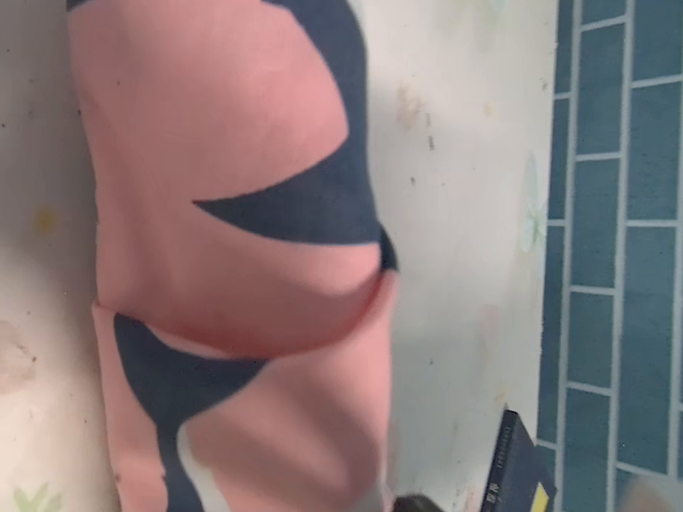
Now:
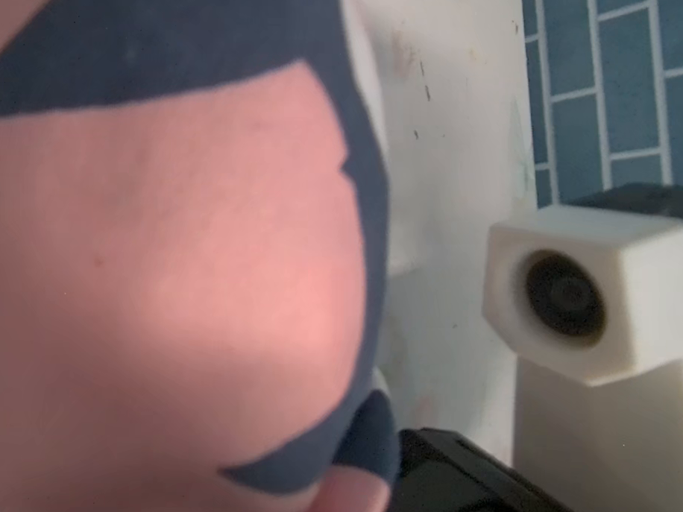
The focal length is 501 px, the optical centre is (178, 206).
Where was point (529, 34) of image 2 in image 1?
[559, 92]
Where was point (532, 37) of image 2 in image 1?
[562, 95]
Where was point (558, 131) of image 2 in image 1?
[578, 190]
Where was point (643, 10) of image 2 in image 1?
[677, 83]
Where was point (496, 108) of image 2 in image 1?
[509, 162]
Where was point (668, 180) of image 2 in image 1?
[681, 257]
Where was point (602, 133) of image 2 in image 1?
[622, 199]
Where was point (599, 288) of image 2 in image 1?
moved
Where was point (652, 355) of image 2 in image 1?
moved
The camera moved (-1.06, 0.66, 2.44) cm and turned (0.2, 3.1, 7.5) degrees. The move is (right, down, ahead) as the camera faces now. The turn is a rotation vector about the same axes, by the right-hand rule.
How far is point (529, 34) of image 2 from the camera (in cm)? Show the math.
Match in image 1: (559, 92)
Lens distortion: small, but non-square pixels can throw off triangulation
Estimated depth ~ 50.9 cm
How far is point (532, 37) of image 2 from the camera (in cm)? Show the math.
Match in image 1: (562, 95)
Lens distortion: small, but non-square pixels can throw off triangulation
Estimated depth ~ 50.9 cm
